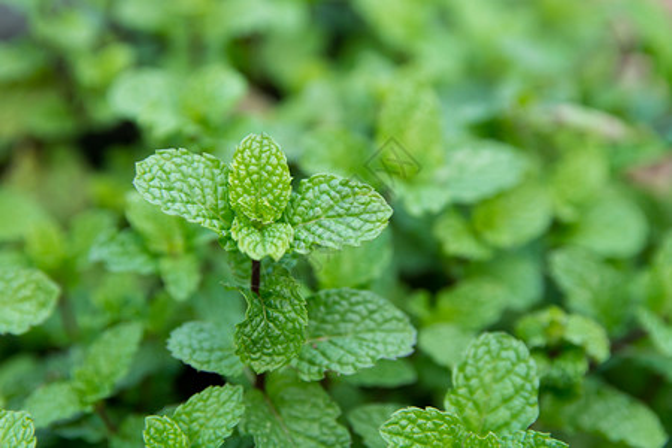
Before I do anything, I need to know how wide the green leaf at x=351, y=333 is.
Roughly 20 mm.

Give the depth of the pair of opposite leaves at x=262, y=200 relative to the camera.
The depth is 237 mm.

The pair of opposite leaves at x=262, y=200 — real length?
Maybe 60 mm.

